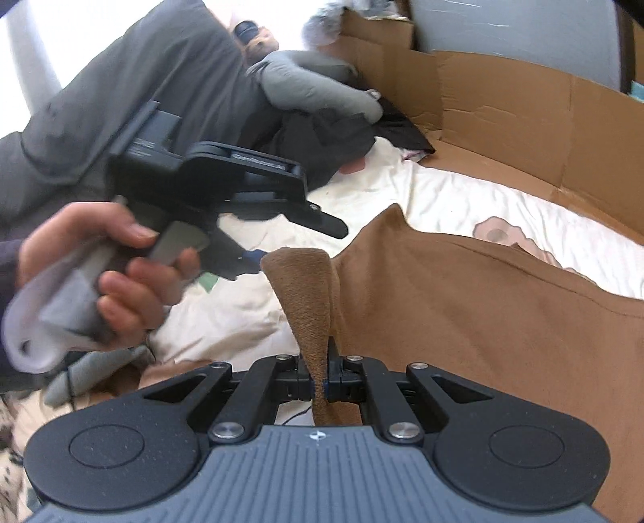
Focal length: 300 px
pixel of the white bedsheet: (x=463, y=201)
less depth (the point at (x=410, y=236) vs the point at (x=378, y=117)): the point at (x=410, y=236)
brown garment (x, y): (x=483, y=314)
